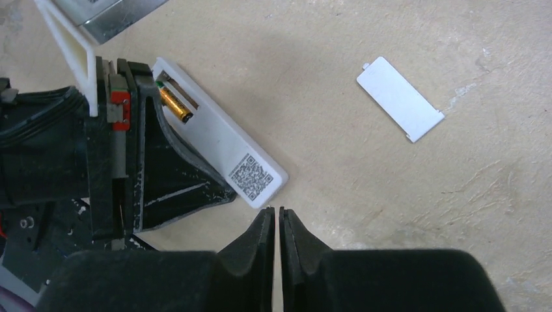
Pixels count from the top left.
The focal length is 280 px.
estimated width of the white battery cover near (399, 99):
2.4cm
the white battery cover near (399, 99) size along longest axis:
6.4cm
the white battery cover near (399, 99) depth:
19.8cm
